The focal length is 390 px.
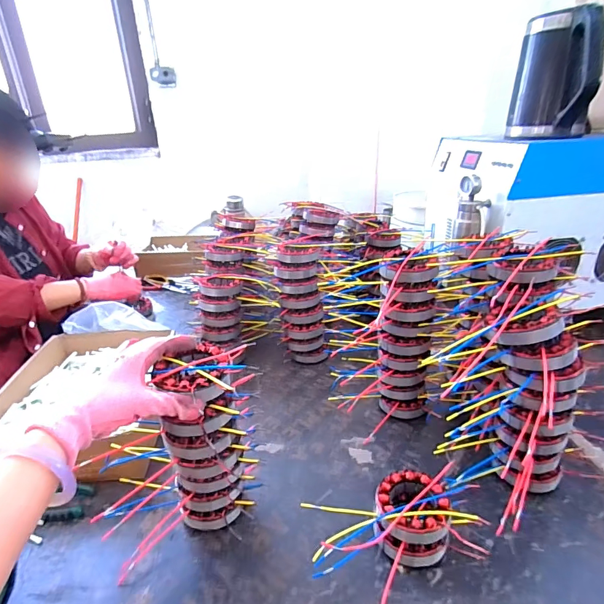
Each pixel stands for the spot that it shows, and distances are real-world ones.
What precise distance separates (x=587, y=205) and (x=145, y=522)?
0.980m

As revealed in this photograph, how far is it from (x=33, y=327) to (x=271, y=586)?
729 millimetres

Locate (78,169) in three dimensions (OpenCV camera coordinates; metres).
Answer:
(-1.056, -0.626, 1.847)

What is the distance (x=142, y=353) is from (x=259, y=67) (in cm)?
177.2

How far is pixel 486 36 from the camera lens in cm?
141.4

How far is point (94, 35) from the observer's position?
1.596m

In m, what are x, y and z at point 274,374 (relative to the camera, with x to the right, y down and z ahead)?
(-0.059, 0.151, 0.818)

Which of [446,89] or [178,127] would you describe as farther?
[178,127]

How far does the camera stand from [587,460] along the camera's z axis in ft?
1.858

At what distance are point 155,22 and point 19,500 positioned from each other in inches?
74.42

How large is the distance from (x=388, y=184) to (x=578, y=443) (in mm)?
1177

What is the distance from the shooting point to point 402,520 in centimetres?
44.4

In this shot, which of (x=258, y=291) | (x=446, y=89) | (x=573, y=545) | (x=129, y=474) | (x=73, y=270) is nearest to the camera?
(x=573, y=545)

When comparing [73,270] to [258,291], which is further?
[73,270]

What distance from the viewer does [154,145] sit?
188.8cm

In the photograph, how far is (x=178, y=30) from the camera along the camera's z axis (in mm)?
1647

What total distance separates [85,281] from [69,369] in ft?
0.756

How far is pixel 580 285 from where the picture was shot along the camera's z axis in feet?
2.836

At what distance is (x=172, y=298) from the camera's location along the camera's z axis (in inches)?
46.12

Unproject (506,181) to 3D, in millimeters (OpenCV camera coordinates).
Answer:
(413, -242, 787)

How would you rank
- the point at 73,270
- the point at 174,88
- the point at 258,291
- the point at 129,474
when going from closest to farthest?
1. the point at 129,474
2. the point at 258,291
3. the point at 73,270
4. the point at 174,88

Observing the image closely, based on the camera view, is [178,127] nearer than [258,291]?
No

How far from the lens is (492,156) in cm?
84.7
